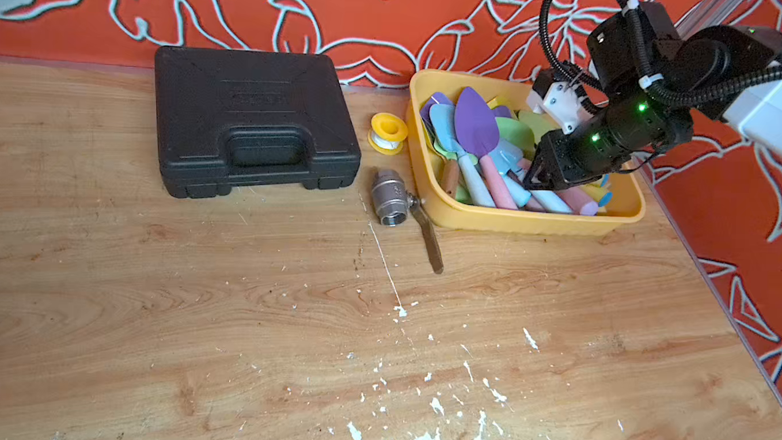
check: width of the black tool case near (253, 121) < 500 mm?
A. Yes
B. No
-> A. Yes
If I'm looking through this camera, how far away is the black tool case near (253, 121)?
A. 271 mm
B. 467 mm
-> B. 467 mm
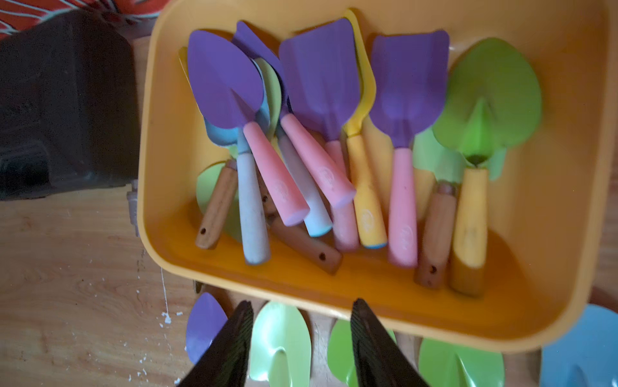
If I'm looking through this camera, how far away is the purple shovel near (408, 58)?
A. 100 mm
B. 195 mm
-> B. 195 mm
